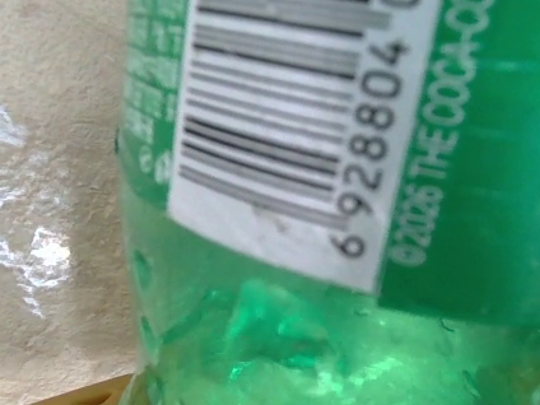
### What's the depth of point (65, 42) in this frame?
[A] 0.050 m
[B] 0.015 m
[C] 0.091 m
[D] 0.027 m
C

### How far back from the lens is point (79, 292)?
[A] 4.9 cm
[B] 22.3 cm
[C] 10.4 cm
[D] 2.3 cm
C

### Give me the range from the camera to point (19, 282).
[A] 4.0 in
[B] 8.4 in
A

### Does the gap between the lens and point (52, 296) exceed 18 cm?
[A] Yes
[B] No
B

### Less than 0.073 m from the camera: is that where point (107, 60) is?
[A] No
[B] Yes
A

